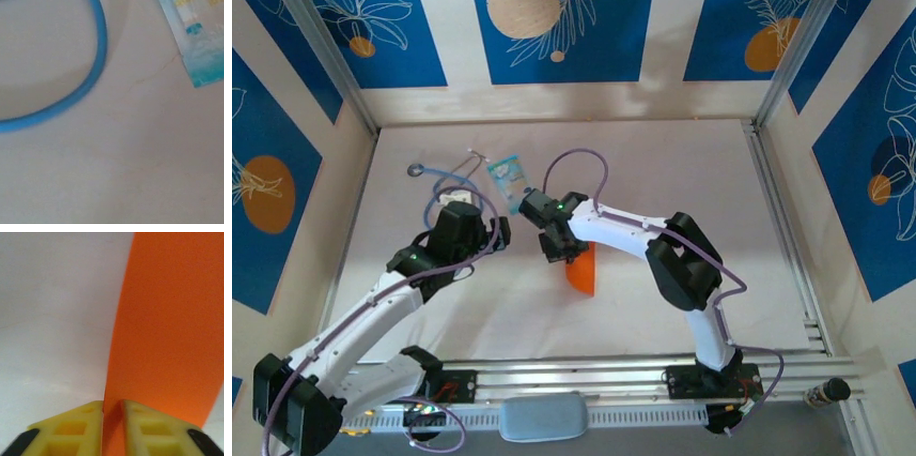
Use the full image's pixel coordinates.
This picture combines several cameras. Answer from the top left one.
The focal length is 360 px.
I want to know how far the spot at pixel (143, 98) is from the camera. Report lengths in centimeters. ~29.4 centimeters
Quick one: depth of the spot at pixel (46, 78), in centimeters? ~30.0 centimeters
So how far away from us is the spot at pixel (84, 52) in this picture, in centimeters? ~30.8 centimeters
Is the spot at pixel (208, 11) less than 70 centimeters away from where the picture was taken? yes
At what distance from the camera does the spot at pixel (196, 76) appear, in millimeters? ~301 millimeters
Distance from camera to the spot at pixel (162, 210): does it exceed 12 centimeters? yes
